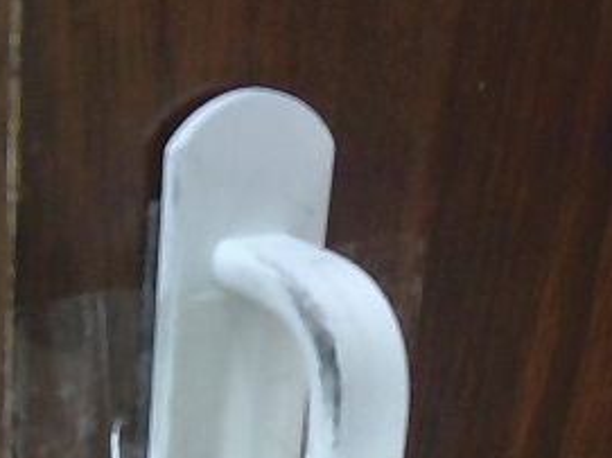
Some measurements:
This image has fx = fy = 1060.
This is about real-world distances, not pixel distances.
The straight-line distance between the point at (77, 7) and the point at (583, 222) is 12.9 centimeters.
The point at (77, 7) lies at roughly 14.2 centimeters from the camera.
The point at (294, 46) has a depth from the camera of 16.4 centimeters.
